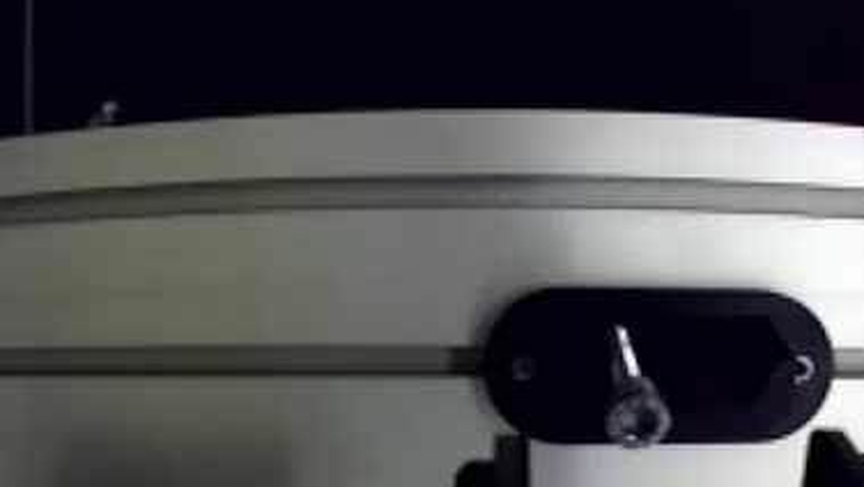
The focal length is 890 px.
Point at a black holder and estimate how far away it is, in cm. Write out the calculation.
Pixel: (754, 366)
Edge pixels: (479, 367), (835, 367)
Size in pixels = 835 − 479 = 356 px
Real size ≈ 10.6 cm
Distance from the camera = focal length × real size / size in pixels = 890 × 10.6 / 356 = 26.5 cm
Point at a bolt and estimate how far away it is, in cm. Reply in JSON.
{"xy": [633, 391], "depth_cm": 21.0}
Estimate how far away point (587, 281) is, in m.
0.257
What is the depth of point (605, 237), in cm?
25.5
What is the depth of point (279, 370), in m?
0.266
